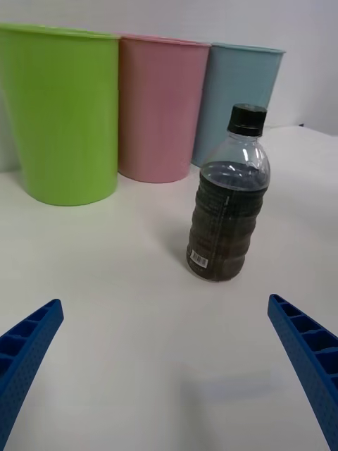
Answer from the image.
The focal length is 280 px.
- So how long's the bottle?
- 0.182 meters
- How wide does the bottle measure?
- 0.063 meters
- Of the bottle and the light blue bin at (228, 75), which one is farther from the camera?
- the light blue bin
